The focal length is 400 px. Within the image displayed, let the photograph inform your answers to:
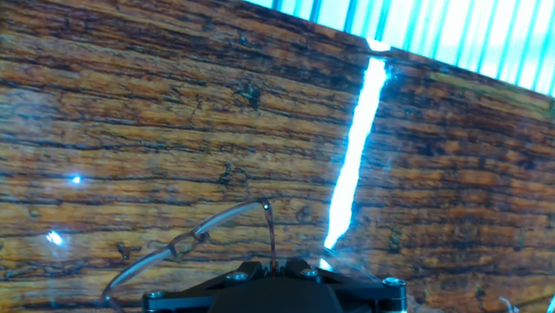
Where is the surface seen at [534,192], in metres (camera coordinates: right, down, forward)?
(0.373, 0.053, 0.588)

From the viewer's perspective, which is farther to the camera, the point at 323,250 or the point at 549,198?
the point at 549,198

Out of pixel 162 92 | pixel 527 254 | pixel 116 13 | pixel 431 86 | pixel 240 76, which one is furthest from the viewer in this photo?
pixel 527 254

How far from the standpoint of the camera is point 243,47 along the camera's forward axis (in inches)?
13.93

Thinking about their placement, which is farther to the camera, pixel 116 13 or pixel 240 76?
pixel 240 76

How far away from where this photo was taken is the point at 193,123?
0.34m

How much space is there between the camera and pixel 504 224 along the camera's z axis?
0.57 meters

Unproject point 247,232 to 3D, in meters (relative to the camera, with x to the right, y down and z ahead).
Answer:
(-0.029, 0.072, 0.385)

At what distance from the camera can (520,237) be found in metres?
0.59

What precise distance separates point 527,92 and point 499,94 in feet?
0.19

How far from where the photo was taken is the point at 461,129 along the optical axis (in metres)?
0.50

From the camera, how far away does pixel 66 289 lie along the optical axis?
1.044 ft

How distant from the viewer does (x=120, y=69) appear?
12.27 inches

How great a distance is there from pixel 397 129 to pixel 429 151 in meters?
0.06

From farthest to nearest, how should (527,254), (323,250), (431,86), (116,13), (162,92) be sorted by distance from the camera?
(527,254), (431,86), (323,250), (162,92), (116,13)

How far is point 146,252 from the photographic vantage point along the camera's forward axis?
0.34 metres

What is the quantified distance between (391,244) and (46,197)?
0.36m

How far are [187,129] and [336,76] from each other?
157mm

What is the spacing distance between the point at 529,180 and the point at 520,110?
0.11 meters

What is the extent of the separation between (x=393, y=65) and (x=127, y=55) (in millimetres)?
268

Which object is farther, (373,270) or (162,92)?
(373,270)

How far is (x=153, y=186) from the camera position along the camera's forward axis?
0.34 metres

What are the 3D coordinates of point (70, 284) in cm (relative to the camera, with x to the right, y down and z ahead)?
(-16.3, 10.1, 31.9)
